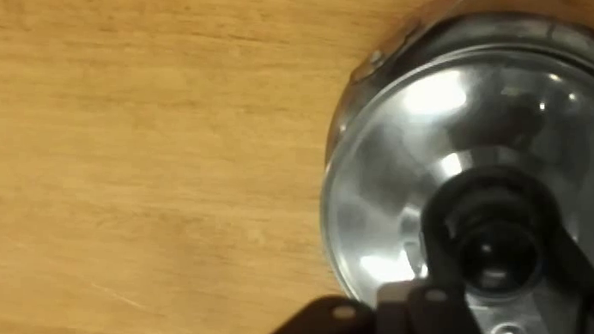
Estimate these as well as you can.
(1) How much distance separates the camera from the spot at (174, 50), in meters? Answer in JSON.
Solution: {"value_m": 0.268}
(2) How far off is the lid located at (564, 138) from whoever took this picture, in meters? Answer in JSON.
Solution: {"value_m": 0.163}
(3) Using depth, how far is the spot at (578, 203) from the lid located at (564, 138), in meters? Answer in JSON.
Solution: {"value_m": 0.020}
